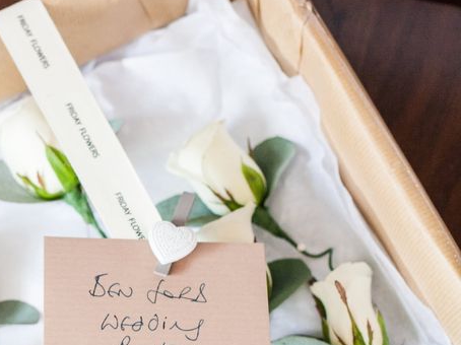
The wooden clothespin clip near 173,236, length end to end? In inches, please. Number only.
1.4

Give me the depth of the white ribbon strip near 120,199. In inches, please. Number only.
25.0

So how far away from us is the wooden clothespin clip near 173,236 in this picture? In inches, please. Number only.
23.5

